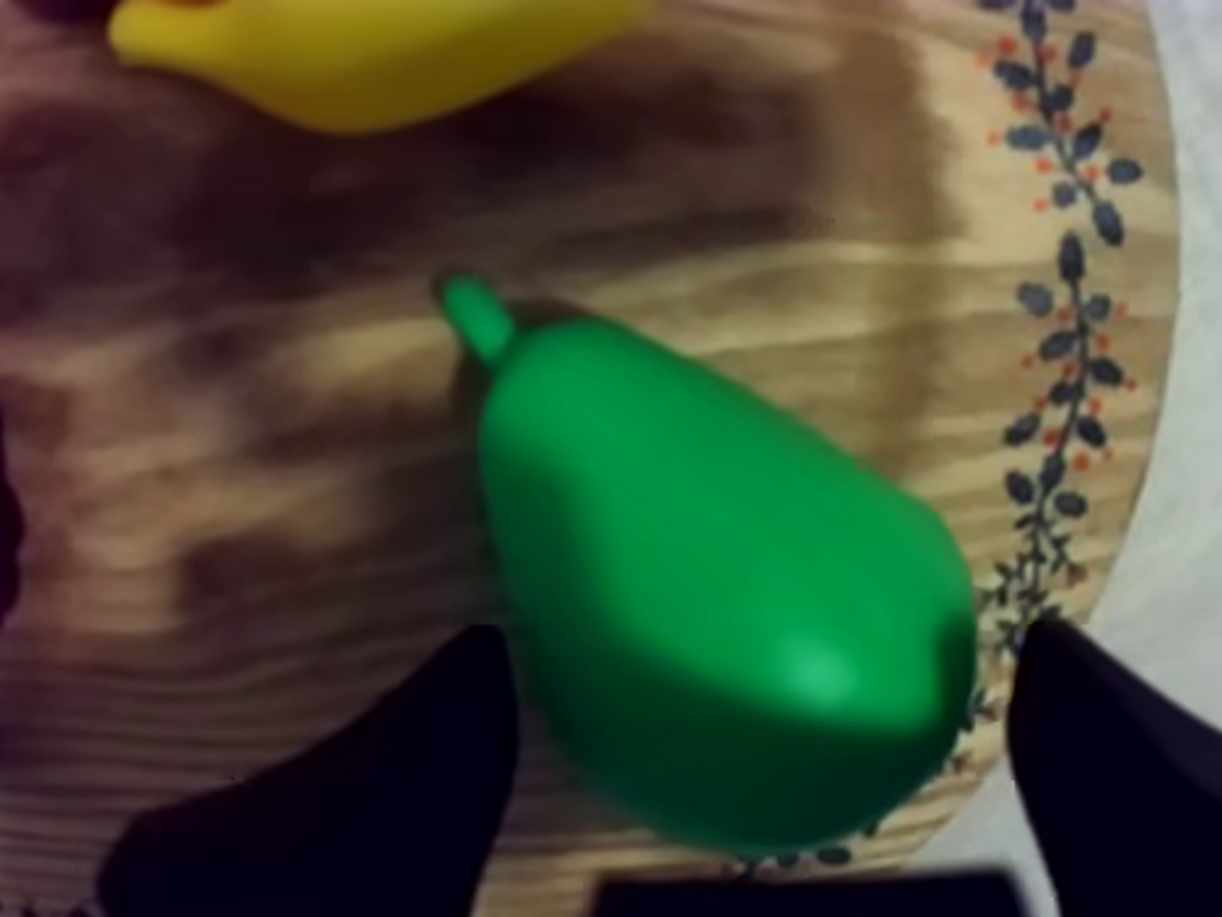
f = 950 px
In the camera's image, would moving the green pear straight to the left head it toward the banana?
Yes.

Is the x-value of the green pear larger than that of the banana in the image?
Yes.

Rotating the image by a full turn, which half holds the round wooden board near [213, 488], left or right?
Left.

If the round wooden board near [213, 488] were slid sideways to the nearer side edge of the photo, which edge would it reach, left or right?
Left.

